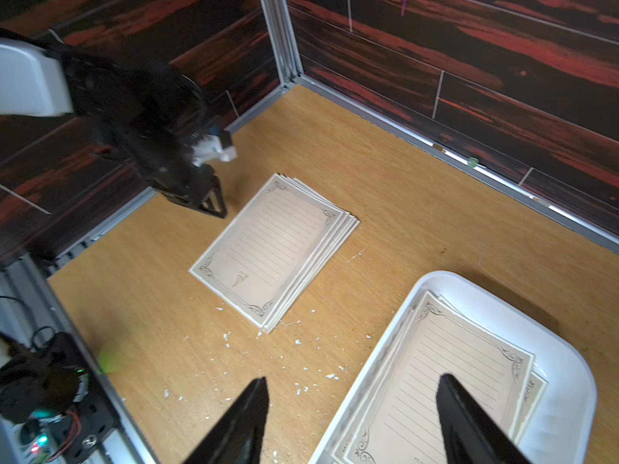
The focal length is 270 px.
> How far do the fingertips need to slide left or right to match up with the shallow white plastic tray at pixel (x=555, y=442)?
A. right by 25.8 cm B. left by 25.8 cm
A. right by 25.8 cm
> Looking at this photo, what's the depth of the shallow white plastic tray?
A. 33.2 cm B. 103.8 cm C. 58.7 cm D. 183.5 cm
A. 33.2 cm
